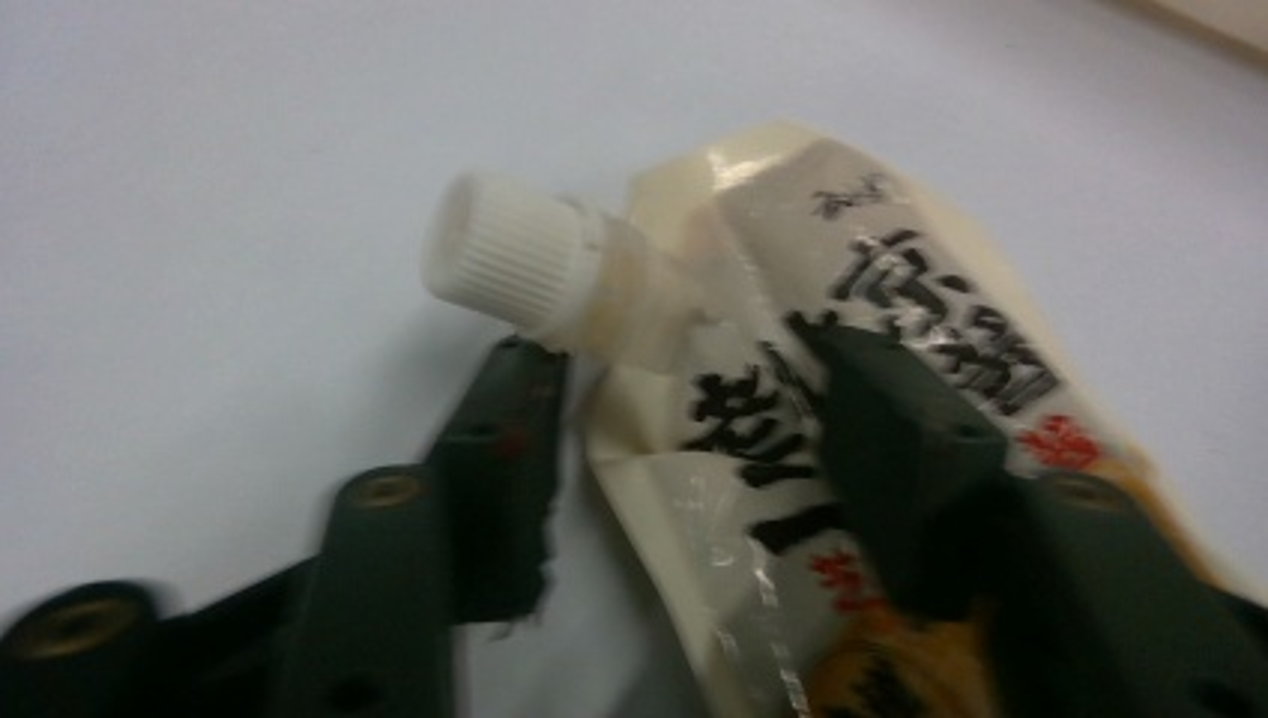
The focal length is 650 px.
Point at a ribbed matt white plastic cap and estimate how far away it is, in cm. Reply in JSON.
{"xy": [515, 246], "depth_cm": 9.3}
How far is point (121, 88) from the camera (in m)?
0.151
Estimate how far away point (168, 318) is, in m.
0.125
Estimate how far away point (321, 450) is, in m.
0.113
